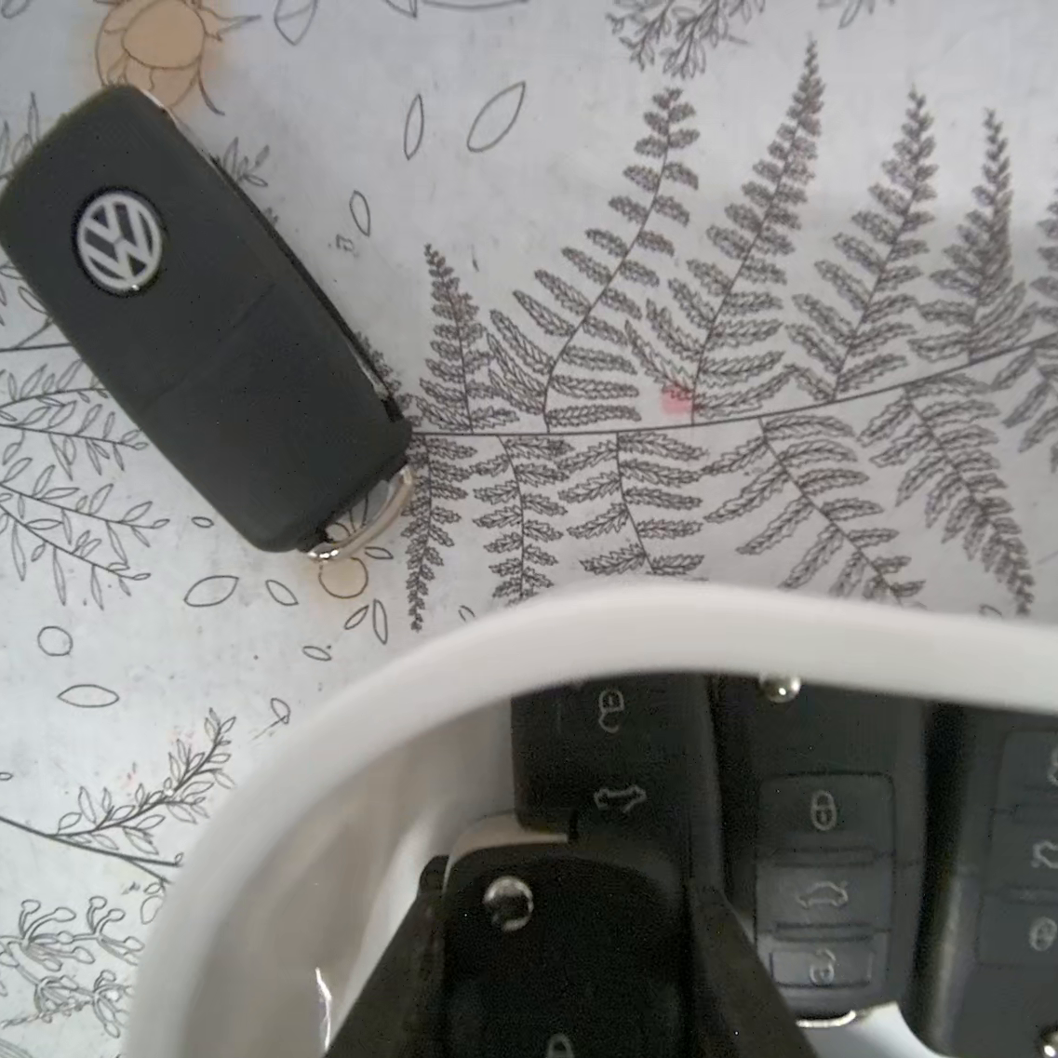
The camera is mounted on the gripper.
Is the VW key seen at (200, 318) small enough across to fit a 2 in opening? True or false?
true
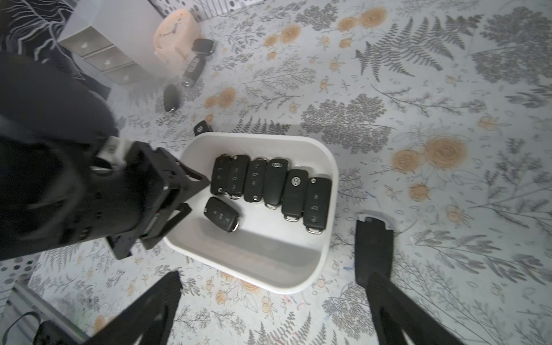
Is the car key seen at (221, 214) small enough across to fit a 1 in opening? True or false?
false
